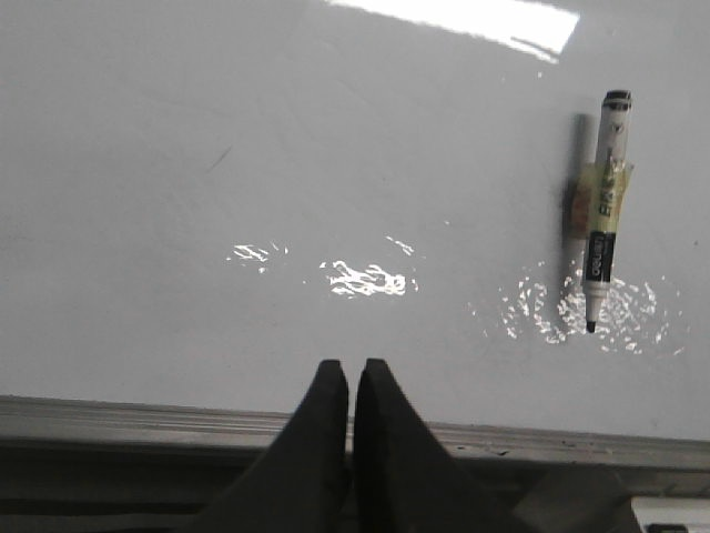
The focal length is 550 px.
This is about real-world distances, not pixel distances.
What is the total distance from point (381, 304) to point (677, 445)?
8.46 inches

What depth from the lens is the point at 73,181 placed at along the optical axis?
263 millimetres

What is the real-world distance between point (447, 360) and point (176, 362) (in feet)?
0.485

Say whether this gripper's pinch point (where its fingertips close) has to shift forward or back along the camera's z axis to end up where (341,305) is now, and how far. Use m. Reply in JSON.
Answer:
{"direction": "forward", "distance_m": 0.181}

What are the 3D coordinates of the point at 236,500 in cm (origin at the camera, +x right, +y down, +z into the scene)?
(-1.4, 3.1, 6.6)

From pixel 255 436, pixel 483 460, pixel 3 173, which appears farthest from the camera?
pixel 483 460

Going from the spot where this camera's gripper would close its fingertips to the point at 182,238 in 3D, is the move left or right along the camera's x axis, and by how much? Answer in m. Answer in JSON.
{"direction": "left", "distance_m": 0.087}

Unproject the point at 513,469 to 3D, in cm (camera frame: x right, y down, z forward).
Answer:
(9.1, 13.0, 32.0)

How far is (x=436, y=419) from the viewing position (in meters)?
0.314

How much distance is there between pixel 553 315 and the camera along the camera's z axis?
326mm

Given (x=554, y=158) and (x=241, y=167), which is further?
(x=554, y=158)

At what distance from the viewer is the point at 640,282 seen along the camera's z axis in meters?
0.337

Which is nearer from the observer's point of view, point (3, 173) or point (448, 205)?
point (3, 173)

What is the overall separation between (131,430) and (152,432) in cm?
1.0

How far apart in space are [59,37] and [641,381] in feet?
1.222

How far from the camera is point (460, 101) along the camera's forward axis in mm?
304

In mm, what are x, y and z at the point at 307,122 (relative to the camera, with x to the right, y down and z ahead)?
(-25, -64, 286)

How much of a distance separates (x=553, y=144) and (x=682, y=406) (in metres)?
0.187

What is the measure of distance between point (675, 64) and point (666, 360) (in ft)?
0.592

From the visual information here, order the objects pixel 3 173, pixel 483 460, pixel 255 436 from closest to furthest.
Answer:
pixel 3 173
pixel 255 436
pixel 483 460

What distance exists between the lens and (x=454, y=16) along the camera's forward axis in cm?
29.9

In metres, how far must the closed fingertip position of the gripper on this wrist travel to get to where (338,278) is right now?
0.180

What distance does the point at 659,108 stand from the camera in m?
0.332

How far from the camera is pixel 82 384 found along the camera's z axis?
0.274 metres

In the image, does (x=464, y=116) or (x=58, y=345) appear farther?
(x=464, y=116)

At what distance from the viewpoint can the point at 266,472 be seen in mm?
72

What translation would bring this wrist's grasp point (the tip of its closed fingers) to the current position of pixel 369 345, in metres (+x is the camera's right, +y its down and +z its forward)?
(0.008, 0.023, 0.187)
